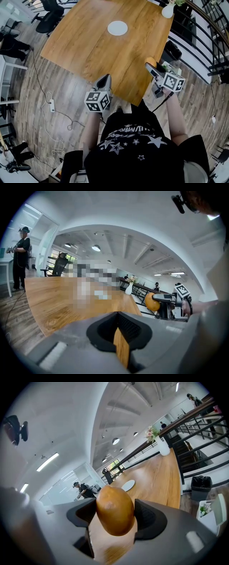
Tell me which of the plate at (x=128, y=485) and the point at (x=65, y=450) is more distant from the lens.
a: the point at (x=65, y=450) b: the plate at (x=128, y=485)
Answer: a
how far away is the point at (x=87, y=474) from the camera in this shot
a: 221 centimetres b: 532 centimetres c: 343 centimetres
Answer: c
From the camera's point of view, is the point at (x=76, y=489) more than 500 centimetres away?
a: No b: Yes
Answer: a
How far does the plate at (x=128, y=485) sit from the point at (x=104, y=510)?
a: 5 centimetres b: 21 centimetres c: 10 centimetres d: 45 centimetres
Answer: d
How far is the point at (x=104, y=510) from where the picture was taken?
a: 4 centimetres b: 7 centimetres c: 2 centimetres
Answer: b
